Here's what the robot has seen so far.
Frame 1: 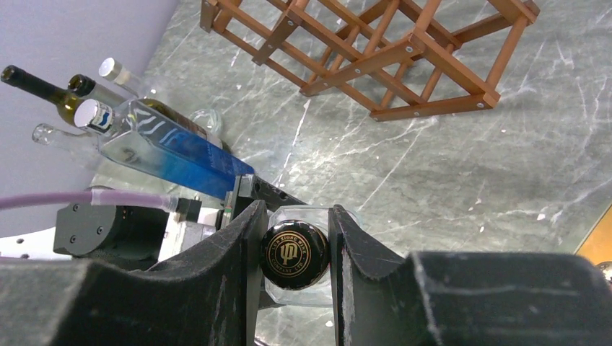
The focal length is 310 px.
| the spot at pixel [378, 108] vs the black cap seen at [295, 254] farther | the spot at pixel [378, 108] |
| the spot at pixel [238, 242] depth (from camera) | 0.096 meters |
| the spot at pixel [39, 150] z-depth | 0.679 meters |
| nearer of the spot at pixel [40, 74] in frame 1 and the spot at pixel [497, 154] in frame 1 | the spot at pixel [497, 154] in frame 1 |
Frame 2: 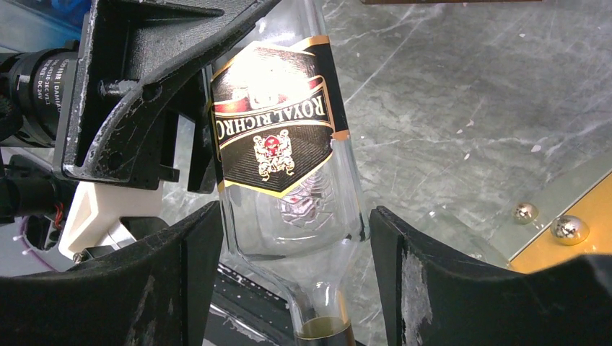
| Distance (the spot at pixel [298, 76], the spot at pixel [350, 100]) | 0.284 meters |
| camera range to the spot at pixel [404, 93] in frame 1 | 0.421 meters |
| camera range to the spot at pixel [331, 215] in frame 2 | 0.138 meters |
